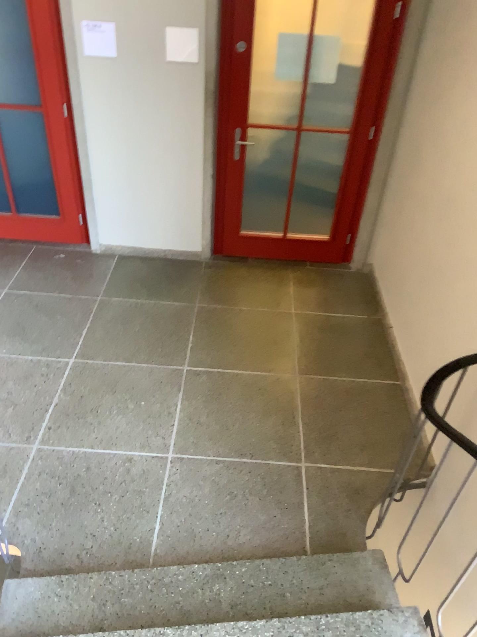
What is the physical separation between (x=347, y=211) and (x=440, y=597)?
2696mm

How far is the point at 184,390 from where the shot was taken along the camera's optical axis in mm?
3221

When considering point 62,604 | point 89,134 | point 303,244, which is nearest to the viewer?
point 62,604

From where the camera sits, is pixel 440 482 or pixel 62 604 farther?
pixel 440 482

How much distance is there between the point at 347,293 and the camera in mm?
4145

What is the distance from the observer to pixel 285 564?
2283 mm

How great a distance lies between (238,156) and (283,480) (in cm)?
238

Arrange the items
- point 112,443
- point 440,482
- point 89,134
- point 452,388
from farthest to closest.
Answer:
point 89,134
point 112,443
point 440,482
point 452,388

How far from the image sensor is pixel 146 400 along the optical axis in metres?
3.14

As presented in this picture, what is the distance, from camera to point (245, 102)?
3695mm

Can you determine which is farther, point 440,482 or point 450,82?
point 450,82

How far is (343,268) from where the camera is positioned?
4426 mm

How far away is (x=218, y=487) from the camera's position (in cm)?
270

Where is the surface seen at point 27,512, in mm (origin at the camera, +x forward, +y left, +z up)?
(2551, 1022, -975)

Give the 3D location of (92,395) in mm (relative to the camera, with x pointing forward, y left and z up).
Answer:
(3143, 872, -502)

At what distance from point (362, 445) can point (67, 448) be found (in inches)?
64.3

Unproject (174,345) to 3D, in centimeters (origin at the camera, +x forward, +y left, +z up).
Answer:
(353, 43, -23)

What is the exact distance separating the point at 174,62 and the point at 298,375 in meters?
2.23

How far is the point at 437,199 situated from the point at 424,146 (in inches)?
18.3

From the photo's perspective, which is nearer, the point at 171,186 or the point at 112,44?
the point at 112,44

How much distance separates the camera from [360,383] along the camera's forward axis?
335cm

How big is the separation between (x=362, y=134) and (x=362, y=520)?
261 cm

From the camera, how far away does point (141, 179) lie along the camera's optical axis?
13.3 ft
